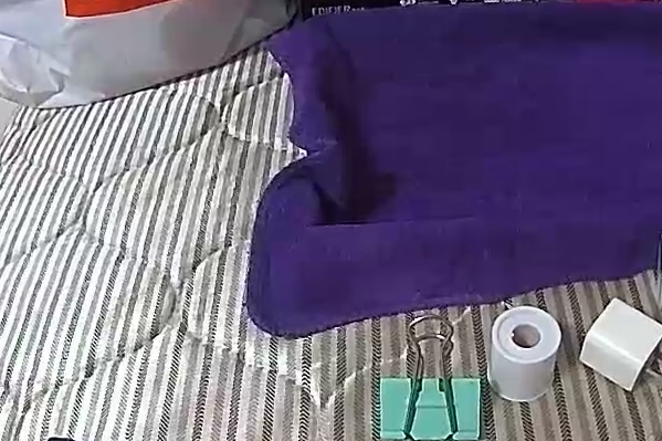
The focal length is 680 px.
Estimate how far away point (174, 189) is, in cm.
39.0
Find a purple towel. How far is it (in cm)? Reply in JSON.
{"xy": [561, 147], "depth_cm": 38.3}
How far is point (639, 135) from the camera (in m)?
0.386
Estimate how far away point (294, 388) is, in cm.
29.4
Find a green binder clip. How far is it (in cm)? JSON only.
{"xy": [429, 407], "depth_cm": 27.8}
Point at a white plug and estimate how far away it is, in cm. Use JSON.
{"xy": [622, 346], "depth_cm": 26.9}
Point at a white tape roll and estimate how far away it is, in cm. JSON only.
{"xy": [523, 354], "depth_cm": 26.5}
